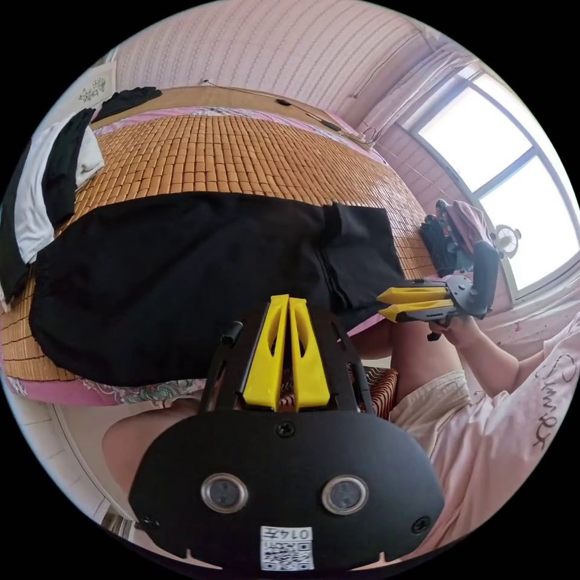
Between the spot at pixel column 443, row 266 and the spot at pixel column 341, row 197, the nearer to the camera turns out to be the spot at pixel column 341, row 197.
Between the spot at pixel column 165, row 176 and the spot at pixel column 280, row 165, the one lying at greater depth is the spot at pixel column 280, row 165.
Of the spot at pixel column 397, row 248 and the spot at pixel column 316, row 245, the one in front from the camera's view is the spot at pixel column 316, row 245.
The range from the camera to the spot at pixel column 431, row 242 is 25 inches.
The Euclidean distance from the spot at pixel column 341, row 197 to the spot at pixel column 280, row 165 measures 8 inches.
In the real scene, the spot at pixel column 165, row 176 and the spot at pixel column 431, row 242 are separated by 41 inches, point to point.
